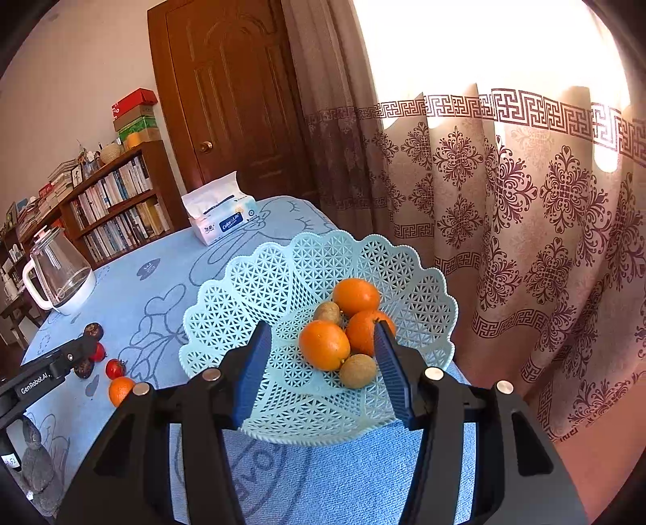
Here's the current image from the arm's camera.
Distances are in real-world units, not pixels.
point-to-point distance point (508, 280)–point (279, 383):
384 mm
depth of point (145, 182):
1055 mm
point (421, 182) depth estimate:
687 mm
distance point (421, 182) to point (357, 84):
497 mm
point (455, 282) z distance from camera:
619 mm
camera proximity point (279, 383) vs point (508, 280):
Point (279, 383)
point (357, 84) depth (from camera):
786 mm
